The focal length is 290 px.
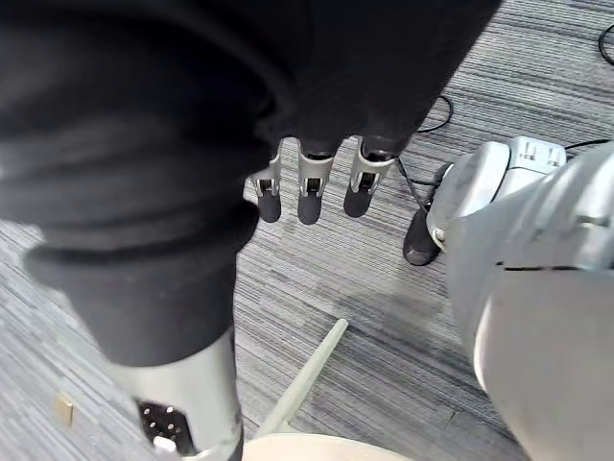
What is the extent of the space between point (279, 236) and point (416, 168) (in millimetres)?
331

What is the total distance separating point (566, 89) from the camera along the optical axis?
47.1cm

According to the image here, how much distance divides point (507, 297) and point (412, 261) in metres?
0.44

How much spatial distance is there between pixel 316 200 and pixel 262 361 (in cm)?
66.3

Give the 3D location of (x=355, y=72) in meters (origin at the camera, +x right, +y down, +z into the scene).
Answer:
(0.013, -0.039, 0.065)

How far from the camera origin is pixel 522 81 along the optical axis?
492mm

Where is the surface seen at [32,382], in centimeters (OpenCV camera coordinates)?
(-112.5, 58.8, 118.6)

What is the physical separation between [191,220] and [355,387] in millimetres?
700

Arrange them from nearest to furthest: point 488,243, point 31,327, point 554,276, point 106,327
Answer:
1. point 106,327
2. point 554,276
3. point 488,243
4. point 31,327

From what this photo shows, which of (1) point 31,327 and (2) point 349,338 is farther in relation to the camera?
(1) point 31,327

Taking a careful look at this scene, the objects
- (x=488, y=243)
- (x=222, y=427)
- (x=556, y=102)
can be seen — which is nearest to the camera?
(x=222, y=427)

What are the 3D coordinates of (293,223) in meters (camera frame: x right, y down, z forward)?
(-0.016, -0.045, 0.674)

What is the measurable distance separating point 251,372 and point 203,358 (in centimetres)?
76.8

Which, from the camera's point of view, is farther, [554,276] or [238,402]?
[554,276]

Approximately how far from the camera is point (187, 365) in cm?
6.5

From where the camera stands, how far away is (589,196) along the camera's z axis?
124 mm

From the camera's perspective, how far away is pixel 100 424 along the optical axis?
103.9cm

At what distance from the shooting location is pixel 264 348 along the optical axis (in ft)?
2.42

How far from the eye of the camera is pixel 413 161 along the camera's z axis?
0.57 metres

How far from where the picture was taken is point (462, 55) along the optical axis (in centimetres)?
6.8

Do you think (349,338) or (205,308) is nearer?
(205,308)

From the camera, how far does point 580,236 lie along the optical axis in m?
0.12

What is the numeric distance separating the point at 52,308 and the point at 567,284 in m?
1.43
